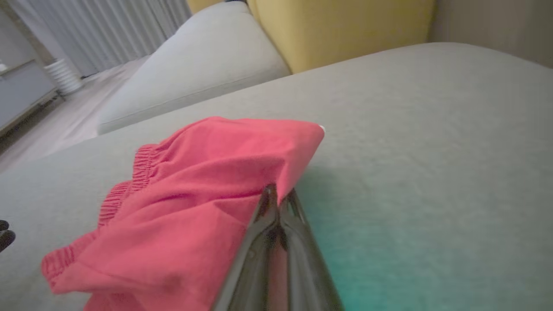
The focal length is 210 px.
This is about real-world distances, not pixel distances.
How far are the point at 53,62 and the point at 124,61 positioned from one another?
2.886ft

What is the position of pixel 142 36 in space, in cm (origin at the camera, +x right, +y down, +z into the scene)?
(-193.7, -197.6, 299.5)

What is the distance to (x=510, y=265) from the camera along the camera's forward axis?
11.0cm

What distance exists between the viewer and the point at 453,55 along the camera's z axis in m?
0.291

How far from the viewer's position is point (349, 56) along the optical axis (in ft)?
1.534

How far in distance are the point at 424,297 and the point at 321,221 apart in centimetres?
7.1

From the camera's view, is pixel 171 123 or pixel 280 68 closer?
pixel 171 123

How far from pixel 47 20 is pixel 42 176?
413.8 cm

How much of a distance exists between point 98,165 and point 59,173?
0.244 ft

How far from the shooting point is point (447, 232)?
12.9cm

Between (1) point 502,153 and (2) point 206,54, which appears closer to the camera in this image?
(1) point 502,153

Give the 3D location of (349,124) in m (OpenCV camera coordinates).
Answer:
(0.074, -0.050, 0.218)

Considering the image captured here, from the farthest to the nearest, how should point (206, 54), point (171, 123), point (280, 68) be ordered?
point (206, 54) → point (280, 68) → point (171, 123)

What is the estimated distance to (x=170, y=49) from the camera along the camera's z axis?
0.844 metres

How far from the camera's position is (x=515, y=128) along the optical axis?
169mm

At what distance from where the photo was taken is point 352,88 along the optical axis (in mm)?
270

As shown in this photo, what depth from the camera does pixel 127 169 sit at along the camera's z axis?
0.816 ft

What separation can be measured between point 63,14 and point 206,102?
4093 millimetres

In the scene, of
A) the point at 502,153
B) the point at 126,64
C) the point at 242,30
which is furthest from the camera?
the point at 126,64

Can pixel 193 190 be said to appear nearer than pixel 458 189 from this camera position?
Yes

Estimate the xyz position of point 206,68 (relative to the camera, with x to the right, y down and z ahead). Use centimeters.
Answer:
(-18.6, -27.7, 56.4)

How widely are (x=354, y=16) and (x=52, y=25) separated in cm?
428.7

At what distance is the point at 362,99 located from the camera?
0.805ft
